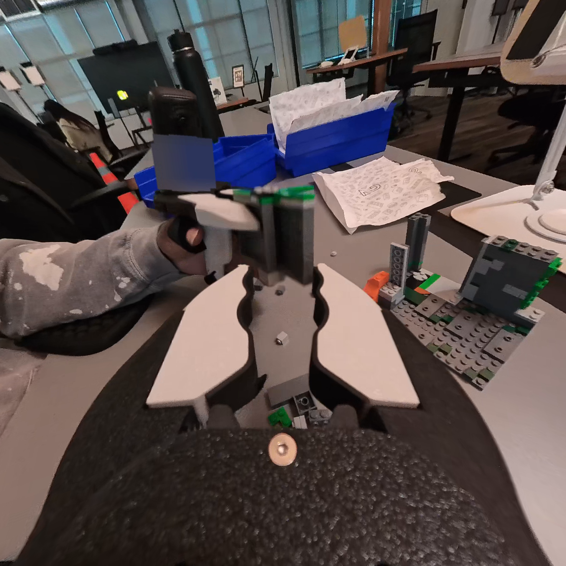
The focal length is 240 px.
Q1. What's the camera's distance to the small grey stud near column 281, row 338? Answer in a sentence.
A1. From the viewpoint of this photo, the small grey stud near column 281, row 338 is 10.0 in away.

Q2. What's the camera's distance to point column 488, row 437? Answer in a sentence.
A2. From the viewpoint of this photo, point column 488, row 437 is 2.2 in away.

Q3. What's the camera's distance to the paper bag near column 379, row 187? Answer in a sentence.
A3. From the viewpoint of this photo, the paper bag near column 379, row 187 is 18.2 in away.

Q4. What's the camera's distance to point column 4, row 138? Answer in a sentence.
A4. From the viewpoint of this photo, point column 4, row 138 is 31.8 in away.

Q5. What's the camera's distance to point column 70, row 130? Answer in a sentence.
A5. From the viewpoint of this photo, point column 70, row 130 is 109.3 in away.

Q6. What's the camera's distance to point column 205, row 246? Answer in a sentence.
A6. From the viewpoint of this photo, point column 205, row 246 is 8.6 in away.

